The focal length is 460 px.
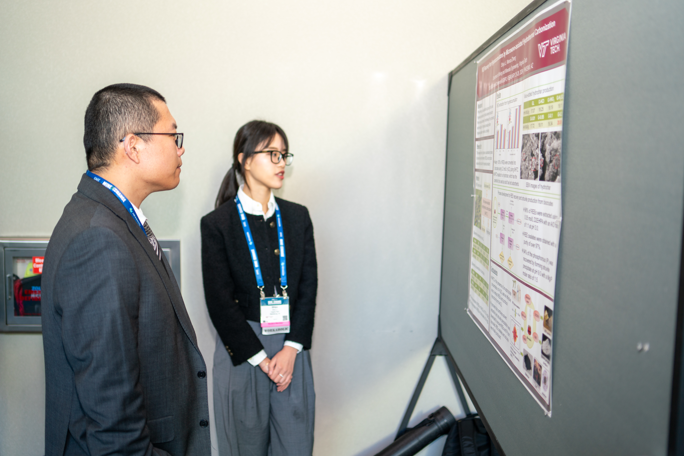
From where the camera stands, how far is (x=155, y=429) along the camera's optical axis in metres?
1.26

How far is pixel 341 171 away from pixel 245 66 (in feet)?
2.34

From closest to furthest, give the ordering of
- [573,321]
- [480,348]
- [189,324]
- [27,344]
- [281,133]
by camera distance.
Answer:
[573,321]
[189,324]
[480,348]
[281,133]
[27,344]

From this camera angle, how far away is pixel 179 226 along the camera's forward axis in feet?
7.78

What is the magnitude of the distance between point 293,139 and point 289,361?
1.10 metres

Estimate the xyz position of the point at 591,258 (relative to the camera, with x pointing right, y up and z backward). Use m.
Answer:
(0.50, -0.06, -0.91)

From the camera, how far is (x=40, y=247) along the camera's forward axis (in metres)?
2.32

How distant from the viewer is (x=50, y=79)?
2.28m

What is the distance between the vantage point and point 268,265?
2.01m

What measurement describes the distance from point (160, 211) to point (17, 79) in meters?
0.95

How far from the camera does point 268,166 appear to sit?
1.96 meters

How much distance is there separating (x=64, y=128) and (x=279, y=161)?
3.95ft

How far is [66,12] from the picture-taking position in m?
2.24

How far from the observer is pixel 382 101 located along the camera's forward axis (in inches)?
91.3

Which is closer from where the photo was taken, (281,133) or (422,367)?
(281,133)

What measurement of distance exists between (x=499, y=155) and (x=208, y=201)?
153 cm

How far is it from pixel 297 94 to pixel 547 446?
186cm

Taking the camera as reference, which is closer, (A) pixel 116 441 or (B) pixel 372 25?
(A) pixel 116 441

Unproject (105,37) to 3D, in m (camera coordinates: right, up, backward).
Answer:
(-1.18, 0.95, -2.26)

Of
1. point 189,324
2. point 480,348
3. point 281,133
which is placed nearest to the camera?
point 189,324

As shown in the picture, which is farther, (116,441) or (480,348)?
(480,348)

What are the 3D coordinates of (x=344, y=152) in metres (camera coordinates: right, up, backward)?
(0.01, 0.39, -2.35)

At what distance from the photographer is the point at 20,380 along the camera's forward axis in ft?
7.97
